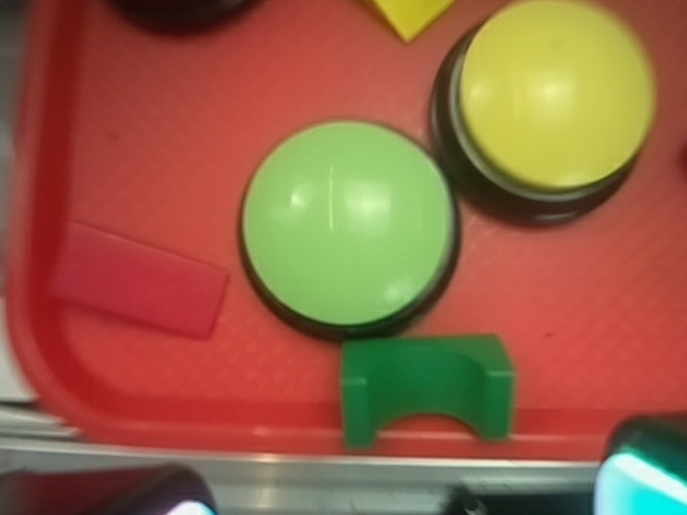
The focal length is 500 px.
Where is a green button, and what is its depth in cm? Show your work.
Position in the image: (348, 211)
Opposite edges: (242, 224), (454, 224)
Span in the image = 454 - 242 = 212 px
Real span: about 7.4 cm
Distance = focal length * real span / span in the image = 500 * 7.4 / 212 = 17.5 cm
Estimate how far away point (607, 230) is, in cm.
21.2
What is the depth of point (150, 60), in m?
0.201
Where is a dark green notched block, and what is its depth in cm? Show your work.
Position in the image: (396, 378)
Opposite edges: (342, 395), (514, 385)
Span in the image = sqrt((514 - 342)^2 + (395 - 385)^2) = 172 px
Real span: about 5.9 cm
Distance = focal length * real span / span in the image = 500 * 5.9 / 172 = 17.2 cm
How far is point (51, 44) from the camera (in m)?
0.189
